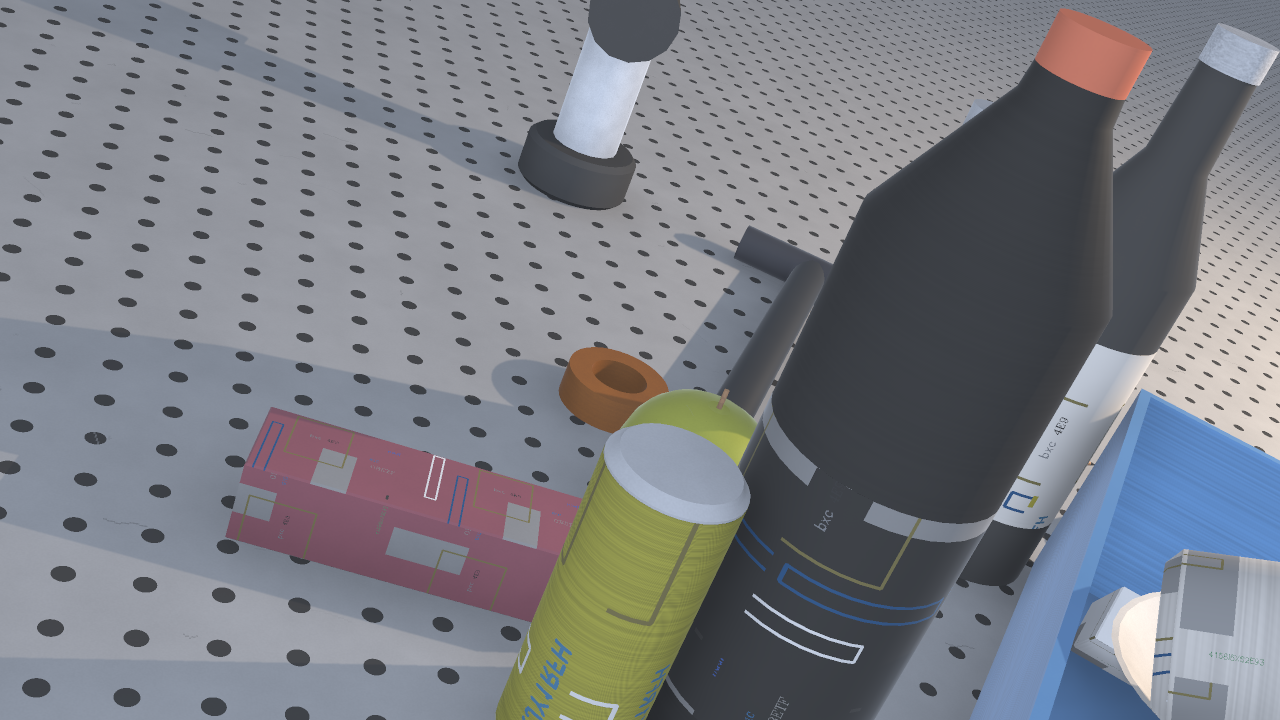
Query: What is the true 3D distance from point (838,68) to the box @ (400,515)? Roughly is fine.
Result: roughly 47 inches
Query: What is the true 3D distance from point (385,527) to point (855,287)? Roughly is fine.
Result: roughly 9 inches
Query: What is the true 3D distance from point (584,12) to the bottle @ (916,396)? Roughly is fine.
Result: roughly 43 inches
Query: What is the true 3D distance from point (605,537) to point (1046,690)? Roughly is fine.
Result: roughly 6 inches
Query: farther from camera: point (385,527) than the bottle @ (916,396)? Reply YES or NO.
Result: YES
